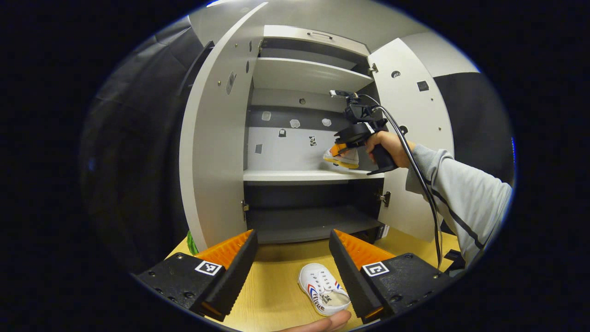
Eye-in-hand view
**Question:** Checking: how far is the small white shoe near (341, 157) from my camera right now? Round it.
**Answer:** The depth is 44cm.

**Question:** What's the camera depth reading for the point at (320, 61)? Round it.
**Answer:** It's roughly 53cm from the lens.

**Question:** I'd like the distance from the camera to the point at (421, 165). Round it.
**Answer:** 20cm, roughly.

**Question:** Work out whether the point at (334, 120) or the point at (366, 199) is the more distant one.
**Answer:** My answer is the point at (334, 120).

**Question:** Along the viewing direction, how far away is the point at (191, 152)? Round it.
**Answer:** About 9cm.

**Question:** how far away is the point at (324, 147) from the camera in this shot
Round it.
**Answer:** It's about 66cm away.

